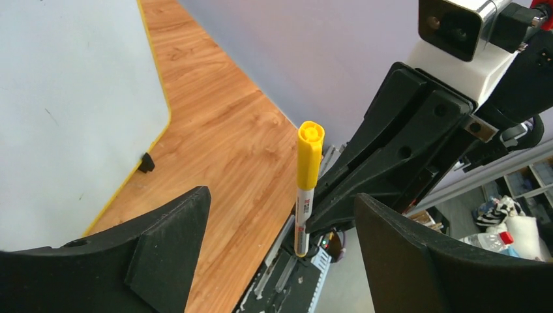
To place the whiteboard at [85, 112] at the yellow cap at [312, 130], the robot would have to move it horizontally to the right in the image.
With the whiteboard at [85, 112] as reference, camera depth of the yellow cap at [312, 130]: closer.
